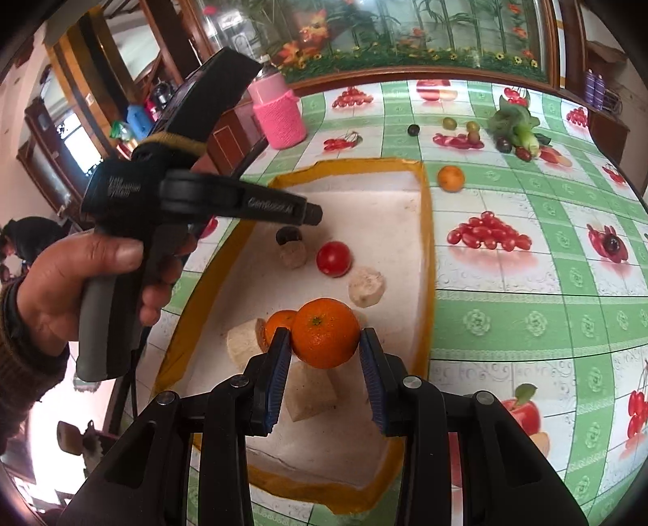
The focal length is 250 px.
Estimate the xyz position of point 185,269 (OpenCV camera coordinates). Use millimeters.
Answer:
(-179, -1, 292)

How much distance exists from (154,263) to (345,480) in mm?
180

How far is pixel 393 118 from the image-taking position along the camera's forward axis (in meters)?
0.41

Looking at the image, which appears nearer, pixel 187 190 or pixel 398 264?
pixel 187 190

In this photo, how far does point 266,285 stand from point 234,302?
0.122ft

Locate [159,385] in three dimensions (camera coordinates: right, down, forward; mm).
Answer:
(-134, 95, 157)

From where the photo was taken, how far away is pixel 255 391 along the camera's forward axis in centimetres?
7.3

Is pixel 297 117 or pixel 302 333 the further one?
pixel 297 117

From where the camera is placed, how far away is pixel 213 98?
94 millimetres

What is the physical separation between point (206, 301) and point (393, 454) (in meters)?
0.20

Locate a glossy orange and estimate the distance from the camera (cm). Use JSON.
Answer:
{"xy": [325, 333], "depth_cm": 10.9}

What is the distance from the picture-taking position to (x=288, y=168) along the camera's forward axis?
37.4 cm

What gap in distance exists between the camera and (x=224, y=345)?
0.680 feet

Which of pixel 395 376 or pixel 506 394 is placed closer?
pixel 395 376

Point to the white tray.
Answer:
(425,227)

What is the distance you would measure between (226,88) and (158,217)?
0.246ft

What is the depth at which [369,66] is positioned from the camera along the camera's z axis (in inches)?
34.70

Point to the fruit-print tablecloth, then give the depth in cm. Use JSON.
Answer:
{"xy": [527, 304], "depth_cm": 15.5}

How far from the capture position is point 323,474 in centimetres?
12.5

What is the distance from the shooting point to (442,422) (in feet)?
0.18
